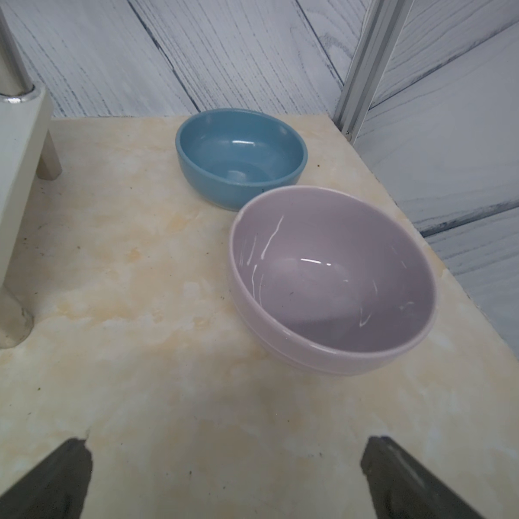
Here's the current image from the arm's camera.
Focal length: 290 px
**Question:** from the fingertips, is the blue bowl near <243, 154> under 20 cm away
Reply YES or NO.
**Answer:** NO

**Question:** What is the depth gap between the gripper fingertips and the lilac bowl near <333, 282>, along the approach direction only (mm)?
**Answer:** approximately 115 mm

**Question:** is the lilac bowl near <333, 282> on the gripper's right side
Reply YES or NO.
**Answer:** YES

